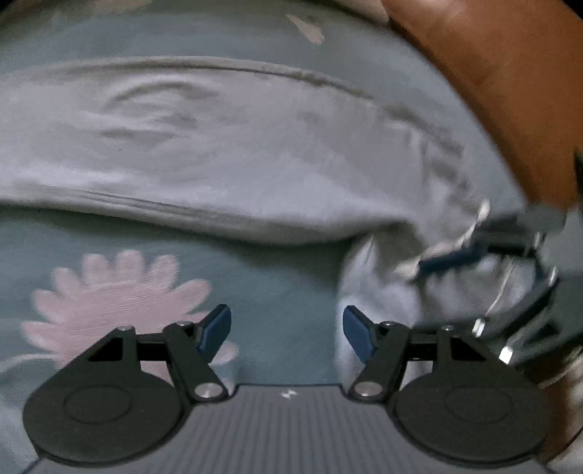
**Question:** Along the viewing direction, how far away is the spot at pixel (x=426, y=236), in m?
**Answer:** 0.231 m.

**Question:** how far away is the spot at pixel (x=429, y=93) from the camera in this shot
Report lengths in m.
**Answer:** 0.453 m.

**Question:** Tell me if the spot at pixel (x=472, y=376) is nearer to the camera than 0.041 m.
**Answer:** Nope.

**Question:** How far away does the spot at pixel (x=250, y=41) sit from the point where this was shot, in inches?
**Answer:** 10.8 in.

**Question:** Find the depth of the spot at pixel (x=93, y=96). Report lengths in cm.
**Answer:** 15.7 cm.

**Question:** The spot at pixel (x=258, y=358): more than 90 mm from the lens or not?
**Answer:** Yep.

